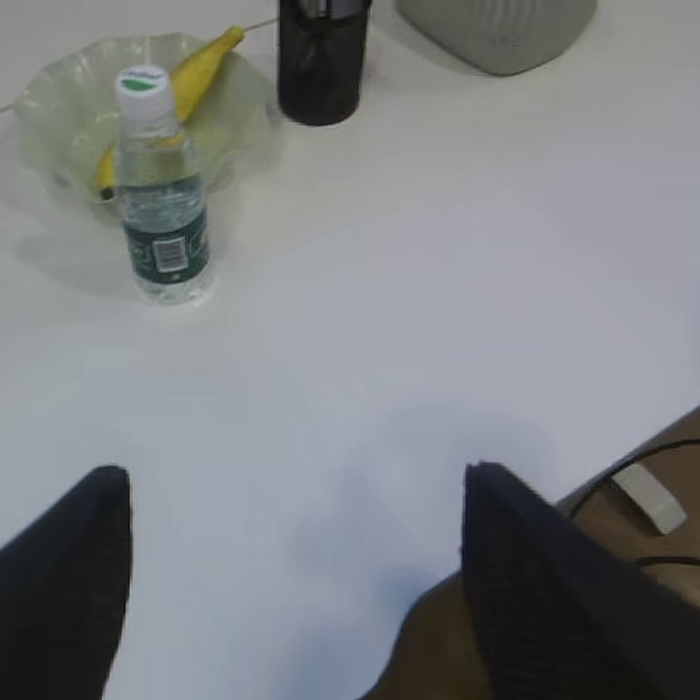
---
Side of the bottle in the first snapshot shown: left.
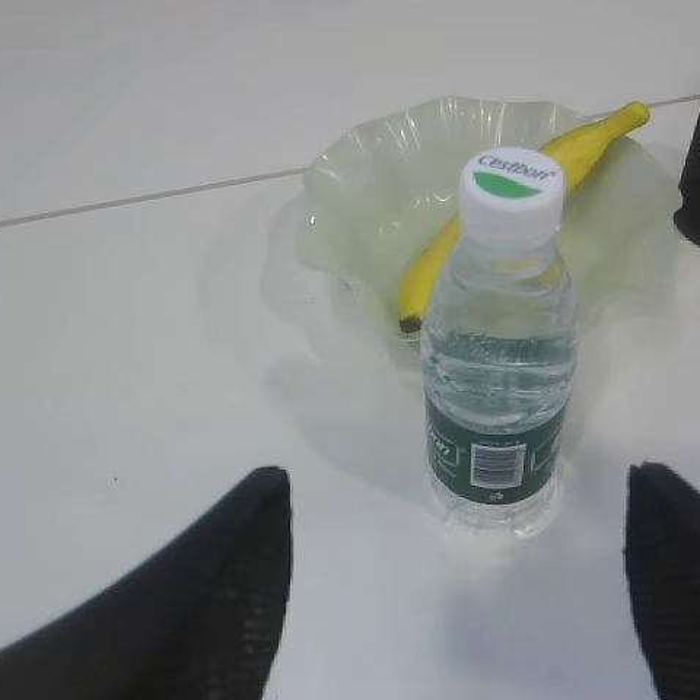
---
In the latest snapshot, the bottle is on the right.
